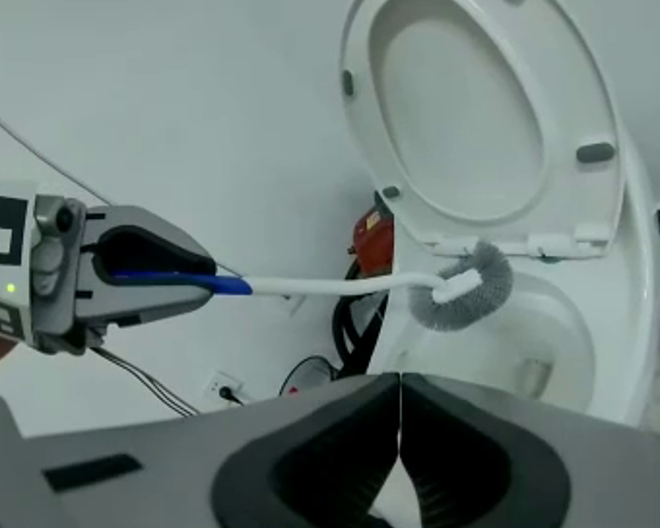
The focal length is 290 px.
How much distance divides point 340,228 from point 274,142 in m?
0.360

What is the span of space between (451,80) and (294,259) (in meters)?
0.736

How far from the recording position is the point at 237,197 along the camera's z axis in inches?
33.92

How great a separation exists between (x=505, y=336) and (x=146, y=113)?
1025 millimetres

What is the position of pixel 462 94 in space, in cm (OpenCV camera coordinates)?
(15.6, -21.1, 30.0)

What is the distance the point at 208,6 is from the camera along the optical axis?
739 mm

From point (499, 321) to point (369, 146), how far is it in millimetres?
380

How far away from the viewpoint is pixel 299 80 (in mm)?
912

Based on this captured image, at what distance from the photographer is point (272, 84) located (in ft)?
2.861

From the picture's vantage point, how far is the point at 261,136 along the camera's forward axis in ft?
2.875

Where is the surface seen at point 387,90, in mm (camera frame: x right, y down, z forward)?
(72, -247, 370)

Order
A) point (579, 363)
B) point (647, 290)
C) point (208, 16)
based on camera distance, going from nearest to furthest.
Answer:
point (647, 290)
point (579, 363)
point (208, 16)

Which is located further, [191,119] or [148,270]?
[191,119]

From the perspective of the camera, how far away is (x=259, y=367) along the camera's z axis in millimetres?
911

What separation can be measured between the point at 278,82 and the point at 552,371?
1082mm

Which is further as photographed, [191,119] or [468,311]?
[191,119]

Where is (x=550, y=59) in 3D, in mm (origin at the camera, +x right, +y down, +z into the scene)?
(191, -188, 179)

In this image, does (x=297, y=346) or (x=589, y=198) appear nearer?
(x=589, y=198)

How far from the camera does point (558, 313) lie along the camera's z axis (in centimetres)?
34.8

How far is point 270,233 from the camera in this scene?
0.915 metres

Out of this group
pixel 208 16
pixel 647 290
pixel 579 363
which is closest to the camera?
pixel 647 290

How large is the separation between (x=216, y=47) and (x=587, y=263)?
1.081 meters

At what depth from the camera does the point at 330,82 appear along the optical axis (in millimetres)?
861
